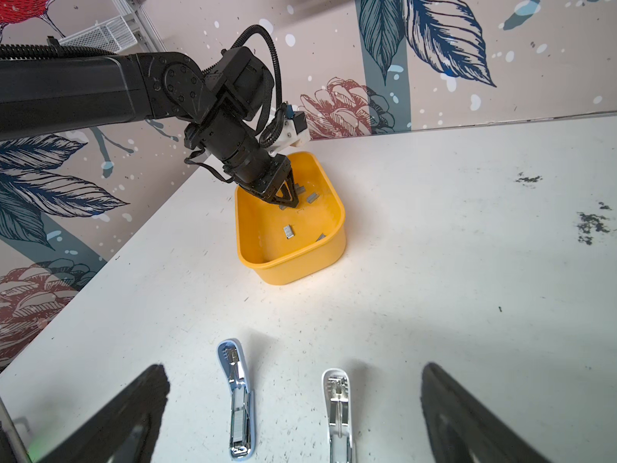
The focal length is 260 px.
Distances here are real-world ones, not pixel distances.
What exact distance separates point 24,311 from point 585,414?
2.908ft

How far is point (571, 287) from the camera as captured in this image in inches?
10.98

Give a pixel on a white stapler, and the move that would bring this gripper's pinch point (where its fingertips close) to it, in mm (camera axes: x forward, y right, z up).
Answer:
[337, 409], offset (154, 33, -107)

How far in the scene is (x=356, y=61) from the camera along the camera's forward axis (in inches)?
21.25

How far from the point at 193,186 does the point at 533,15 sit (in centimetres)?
74.3

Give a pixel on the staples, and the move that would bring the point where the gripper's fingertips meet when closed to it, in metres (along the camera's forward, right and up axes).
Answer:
(287, 231), offset (0.356, -0.030, 0.049)

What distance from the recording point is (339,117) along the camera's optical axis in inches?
24.95

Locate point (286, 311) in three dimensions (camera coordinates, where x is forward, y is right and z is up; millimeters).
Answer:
(358, -31, -103)

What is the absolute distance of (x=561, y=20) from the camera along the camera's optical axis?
1.298ft

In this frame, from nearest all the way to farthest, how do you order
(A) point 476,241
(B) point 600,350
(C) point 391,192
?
1. (B) point 600,350
2. (A) point 476,241
3. (C) point 391,192

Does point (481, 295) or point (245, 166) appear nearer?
point (481, 295)

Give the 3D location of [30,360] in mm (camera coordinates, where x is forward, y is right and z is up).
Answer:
(453, -515, -223)

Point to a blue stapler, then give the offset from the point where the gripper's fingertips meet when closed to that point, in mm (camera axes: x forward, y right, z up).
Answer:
[236, 401], offset (191, -74, -126)

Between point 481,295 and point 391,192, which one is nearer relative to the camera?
point 481,295

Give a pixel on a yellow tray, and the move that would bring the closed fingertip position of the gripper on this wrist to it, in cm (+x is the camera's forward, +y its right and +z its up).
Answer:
(301, 262), offset (25.7, -0.4, 1.1)

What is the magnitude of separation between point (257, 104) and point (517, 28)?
42.4cm

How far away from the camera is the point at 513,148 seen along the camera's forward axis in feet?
1.40

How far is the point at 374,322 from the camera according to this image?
1.031 ft

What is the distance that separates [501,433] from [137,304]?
54.1cm

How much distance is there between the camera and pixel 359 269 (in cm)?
36.8

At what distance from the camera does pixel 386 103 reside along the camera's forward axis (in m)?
0.57
